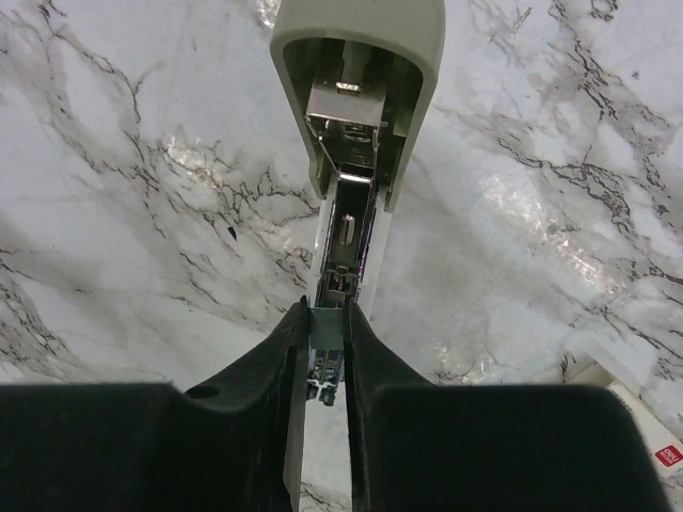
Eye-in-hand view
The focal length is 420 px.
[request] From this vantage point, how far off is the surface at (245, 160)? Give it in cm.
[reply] Roughly 18.2 centimeters from the viewpoint.
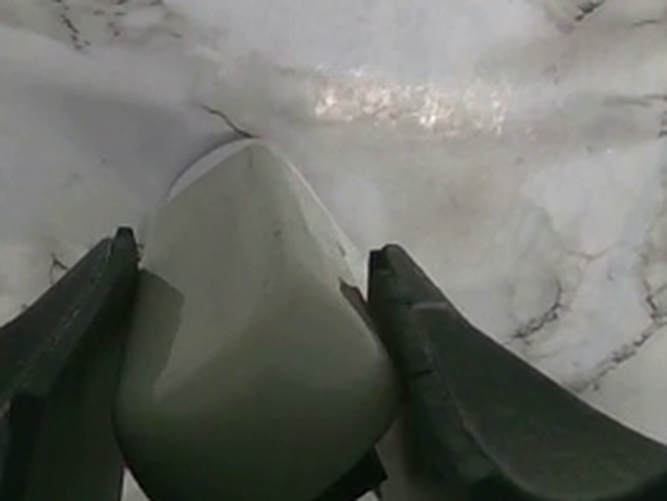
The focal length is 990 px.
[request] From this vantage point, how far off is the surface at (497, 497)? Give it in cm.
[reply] Roughly 5.7 centimeters from the viewpoint.
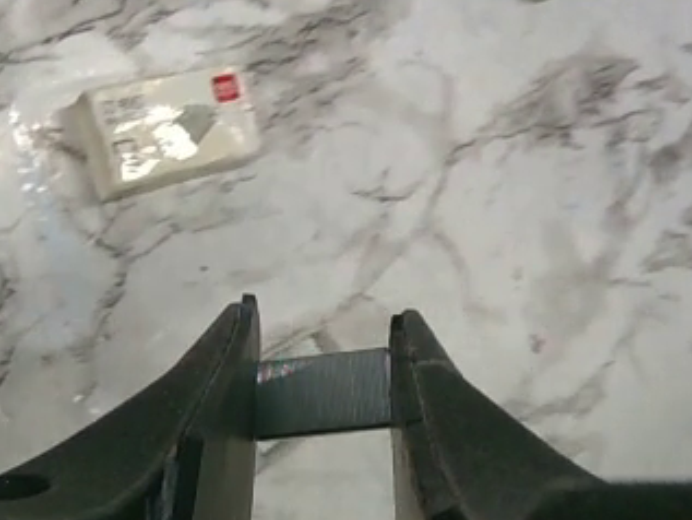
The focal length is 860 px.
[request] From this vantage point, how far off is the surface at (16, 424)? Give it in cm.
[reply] Roughly 25.3 centimeters from the viewpoint.
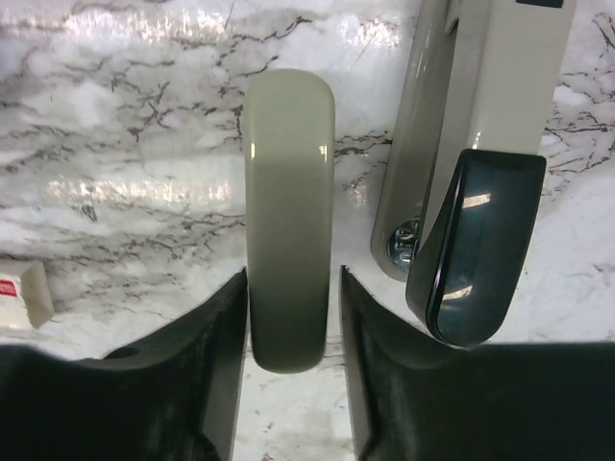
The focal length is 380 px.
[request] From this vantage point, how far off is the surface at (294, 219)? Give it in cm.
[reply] Roughly 11.5 centimeters from the viewpoint.
